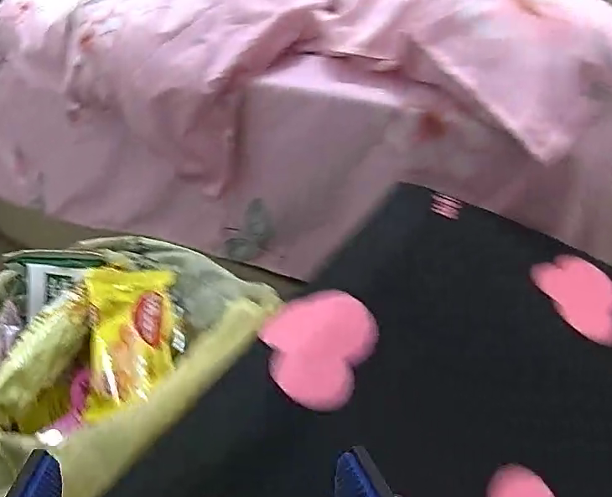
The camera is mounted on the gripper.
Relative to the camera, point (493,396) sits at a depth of 272 millimetres.
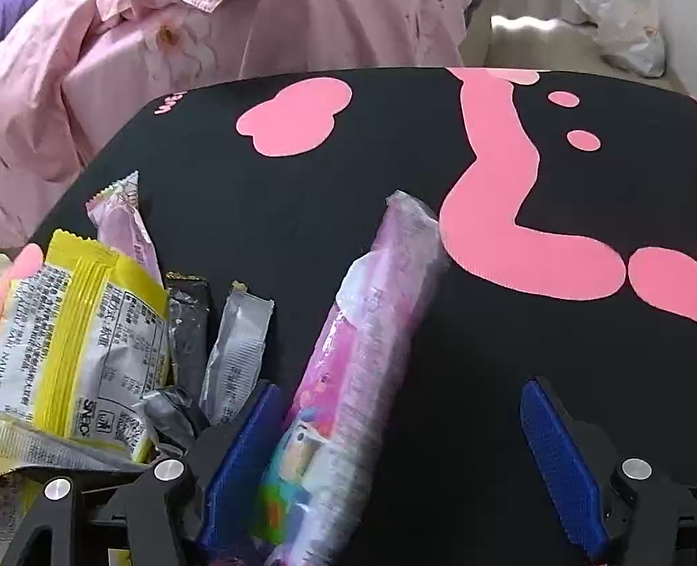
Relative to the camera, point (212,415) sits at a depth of 118 millimetres.
